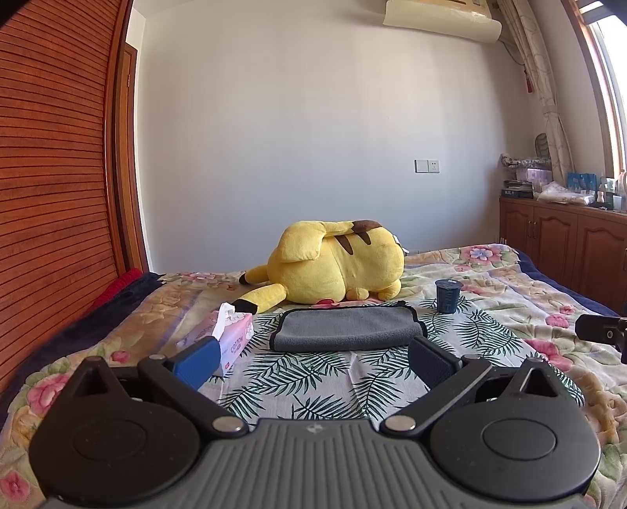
The z-distance from the camera to the pink tissue box at (229, 339) is 48.6 cm.
The dark blue cup at (447, 296) lies at roughly 62.2 cm from the camera.
In the real scene, the dark blue cup at (447, 296) and the grey towel at (347, 328) are separated by 24.5 cm, point to point.
Between the yellow plush toy at (337, 268) and the grey towel at (347, 328), the more distant from the lens is the yellow plush toy.
The spot at (332, 430) appears at a camera distance of 5.8 cm.
